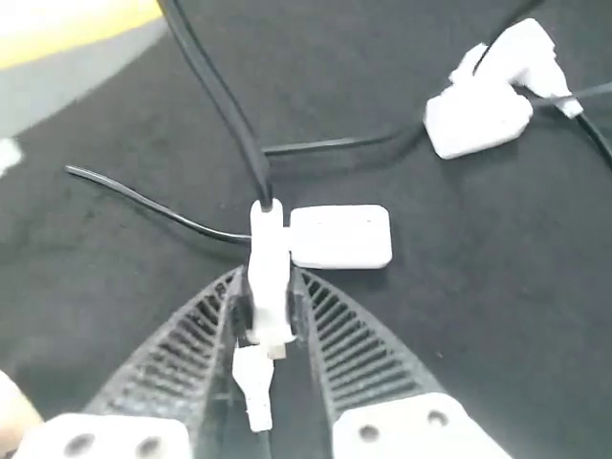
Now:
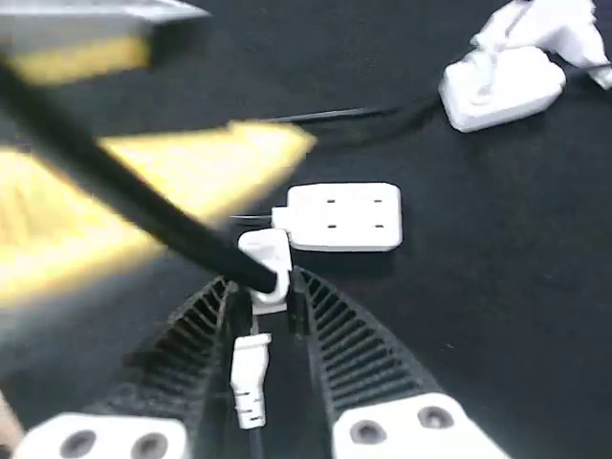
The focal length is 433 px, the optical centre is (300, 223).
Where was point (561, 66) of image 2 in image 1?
[529, 98]
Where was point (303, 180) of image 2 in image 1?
[303, 203]
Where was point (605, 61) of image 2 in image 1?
[568, 93]
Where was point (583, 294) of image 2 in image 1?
[556, 303]
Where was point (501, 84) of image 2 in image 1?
[477, 117]
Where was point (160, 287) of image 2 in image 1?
[172, 302]
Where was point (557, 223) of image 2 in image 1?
[531, 240]
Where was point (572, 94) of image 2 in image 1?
[541, 123]
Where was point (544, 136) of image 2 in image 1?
[518, 162]
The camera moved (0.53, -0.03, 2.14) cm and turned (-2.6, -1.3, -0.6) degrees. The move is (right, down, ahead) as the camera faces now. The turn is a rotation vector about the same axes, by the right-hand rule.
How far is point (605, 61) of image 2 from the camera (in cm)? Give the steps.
Same point in image 1: (568, 93)
Lens distortion: small
Without the rotation = (568, 93) rotated by (2.6, 1.3, 0.6) degrees = (587, 72)
Shift in x = 587 - 605 = -18 px
Pixels from centre = 587 - 300 = 287 px
Depth = (focal length * move right - pixels from centre * move ahead) / shift = (433 * 0.53 - 287 * 2.14) / (-18) = (229.49 - 614.18) / (-18) = -384.69 / (-18) = 21.4 cm
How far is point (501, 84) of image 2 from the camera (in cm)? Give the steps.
Same point in image 1: (477, 117)
Lens distortion: small
Without the rotation = (477, 117) rotated by (2.6, 1.3, 0.6) degrees = (492, 97)
Shift in y = 97 - 84 = 13 px
Pixels from centre = 97 - 223 = -126 px
Depth = (focal length * move down - pixels from centre * move ahead) / shift = (433 * (-0.03) - (-126) * 2.14) / 13 = (-12.99 - (-269.64)) / 13 = 256.65 / 13 = 19.7 cm
